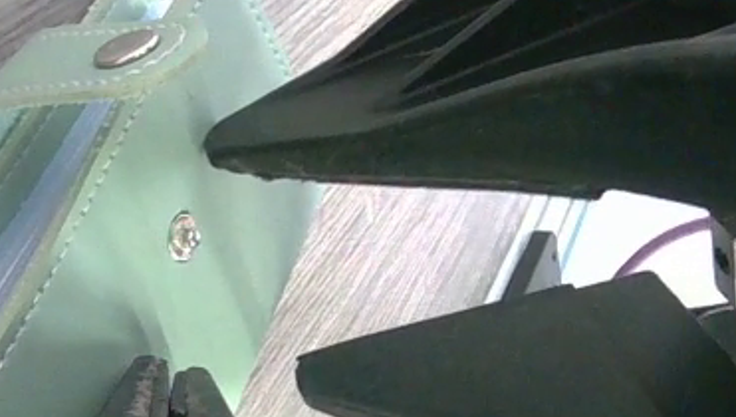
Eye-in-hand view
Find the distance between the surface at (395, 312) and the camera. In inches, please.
Close to 12.5 in.

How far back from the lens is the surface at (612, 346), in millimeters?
Depth: 174 mm.

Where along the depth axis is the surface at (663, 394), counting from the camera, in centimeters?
16.1 cm.

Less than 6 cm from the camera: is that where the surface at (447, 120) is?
no

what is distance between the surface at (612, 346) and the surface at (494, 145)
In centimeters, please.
They're about 6.9 cm apart.

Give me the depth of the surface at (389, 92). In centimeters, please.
It's about 14.5 cm away.

